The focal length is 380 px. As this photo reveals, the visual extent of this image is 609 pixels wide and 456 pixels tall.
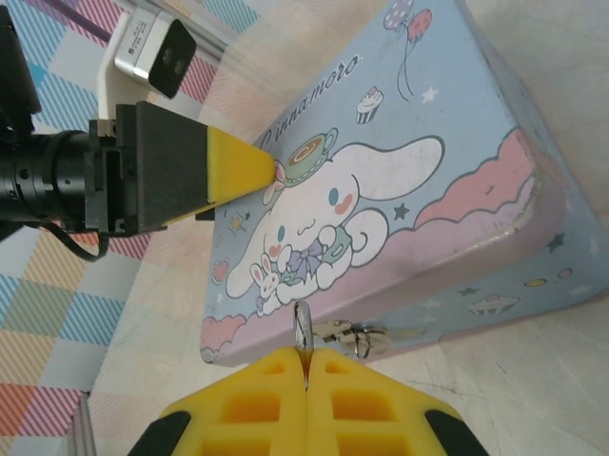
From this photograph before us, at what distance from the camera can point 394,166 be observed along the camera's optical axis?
0.125m

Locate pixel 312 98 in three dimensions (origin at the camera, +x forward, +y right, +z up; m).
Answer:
(0.188, 0.006, 0.066)

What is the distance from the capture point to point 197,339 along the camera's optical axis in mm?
378

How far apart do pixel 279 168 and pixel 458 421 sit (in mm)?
150

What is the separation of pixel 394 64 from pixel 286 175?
2.71 inches

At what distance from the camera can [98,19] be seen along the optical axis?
68.0 centimetres

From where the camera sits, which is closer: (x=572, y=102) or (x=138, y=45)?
(x=572, y=102)

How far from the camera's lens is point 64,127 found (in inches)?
25.98

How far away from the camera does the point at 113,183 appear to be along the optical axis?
17.7 cm

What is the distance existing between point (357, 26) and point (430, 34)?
0.238 metres

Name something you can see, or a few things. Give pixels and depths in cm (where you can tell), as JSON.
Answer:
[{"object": "key", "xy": [303, 328], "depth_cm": 10.1}, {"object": "small ring", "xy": [354, 337]}, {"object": "pastel blue cartoon tin", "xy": [381, 199], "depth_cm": 12.5}]

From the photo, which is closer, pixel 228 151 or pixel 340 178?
pixel 340 178

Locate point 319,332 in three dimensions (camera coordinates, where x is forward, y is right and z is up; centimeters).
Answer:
(14.1, 0.7, -3.9)

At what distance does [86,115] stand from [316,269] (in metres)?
0.705

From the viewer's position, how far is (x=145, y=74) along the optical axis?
0.211 metres

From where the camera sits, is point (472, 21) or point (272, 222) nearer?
point (472, 21)

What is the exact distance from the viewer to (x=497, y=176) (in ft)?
0.309

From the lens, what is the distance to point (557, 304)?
0.131 meters
